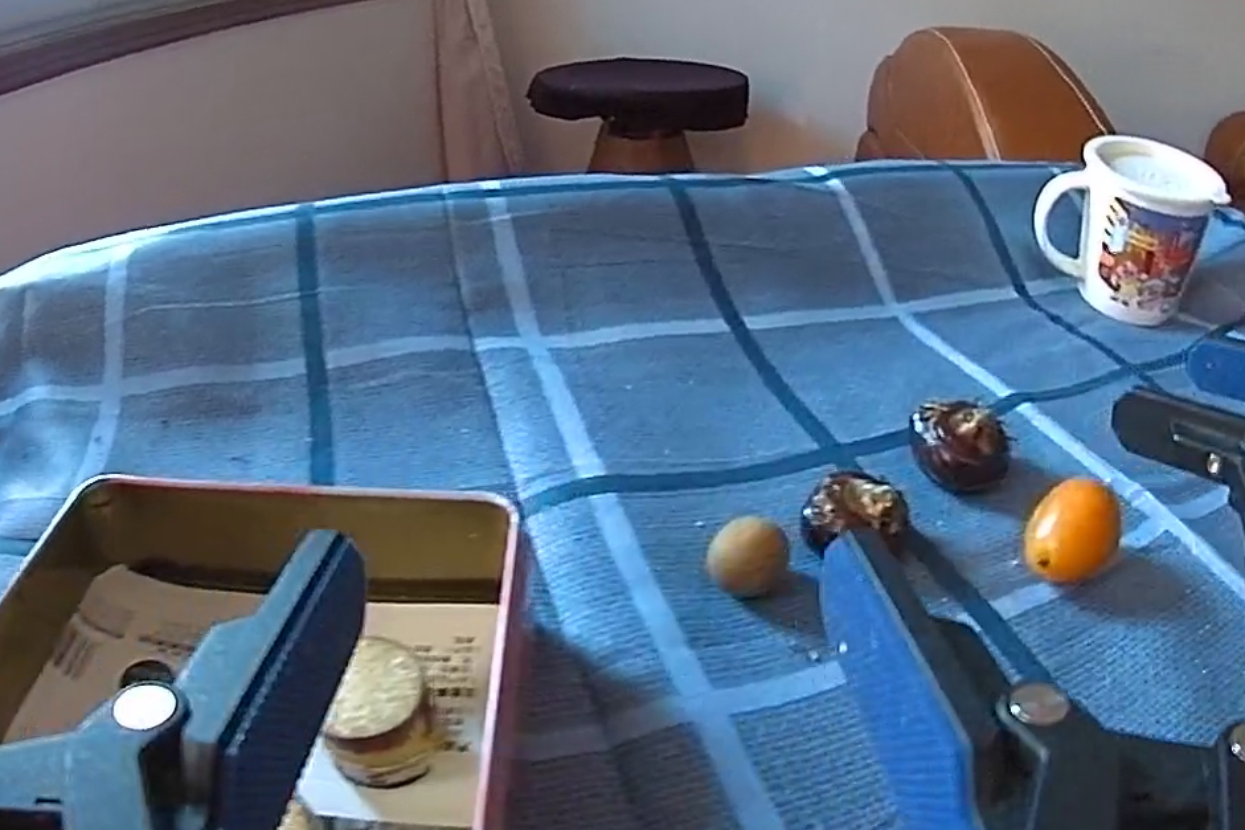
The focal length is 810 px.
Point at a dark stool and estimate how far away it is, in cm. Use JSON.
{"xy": [646, 99], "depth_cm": 201.7}
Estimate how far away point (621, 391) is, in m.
0.358
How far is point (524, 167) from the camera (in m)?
2.555
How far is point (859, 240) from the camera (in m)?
0.460
